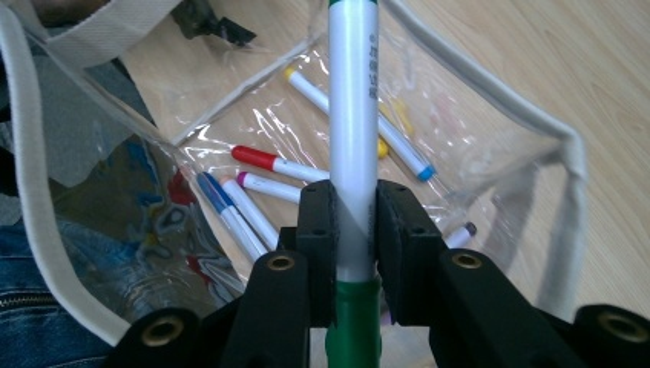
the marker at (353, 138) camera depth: 10.4 cm
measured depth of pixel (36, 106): 13.7 cm
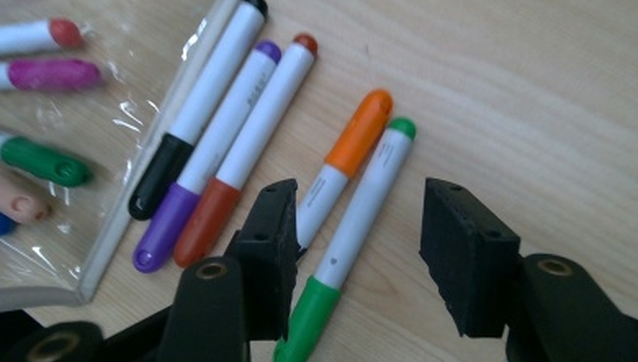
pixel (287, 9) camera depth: 20.4 cm
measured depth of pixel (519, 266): 7.0 cm
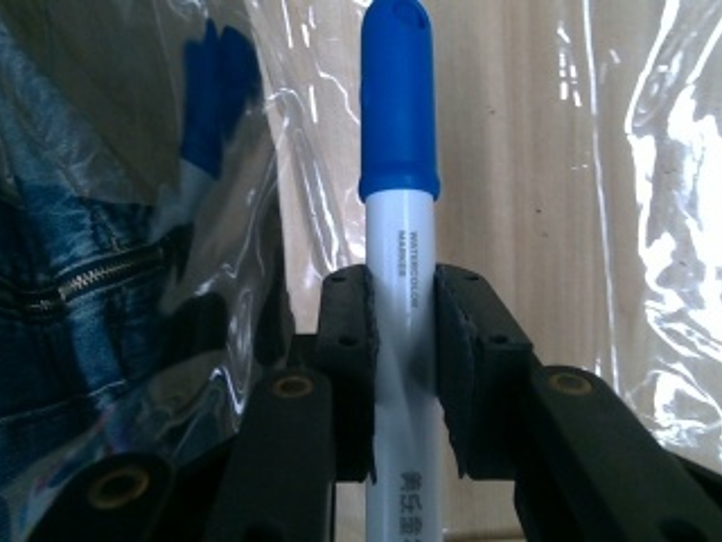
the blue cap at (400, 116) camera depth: 12.1 cm
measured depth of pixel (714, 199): 15.7 cm
